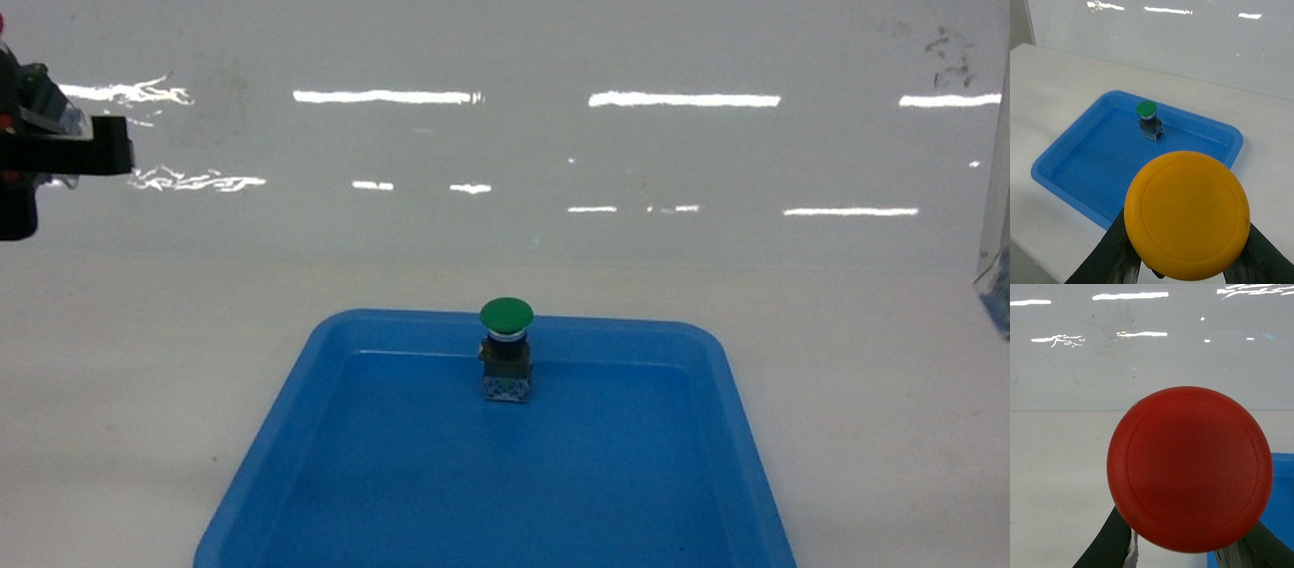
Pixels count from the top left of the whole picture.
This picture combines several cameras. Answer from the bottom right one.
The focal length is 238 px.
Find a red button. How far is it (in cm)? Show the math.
Pixel: (1189, 469)
Edge pixels: (1190, 386), (1190, 553)
Apparent size = 553 − 386 = 167 px
Physical size ≈ 4.4 cm
Distance from the camera = focal length × physical size / apparent size = 238 × 4.4 / 167 = 6.3 cm
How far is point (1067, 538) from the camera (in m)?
0.343
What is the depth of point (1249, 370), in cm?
47.2
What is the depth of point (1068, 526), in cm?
35.5
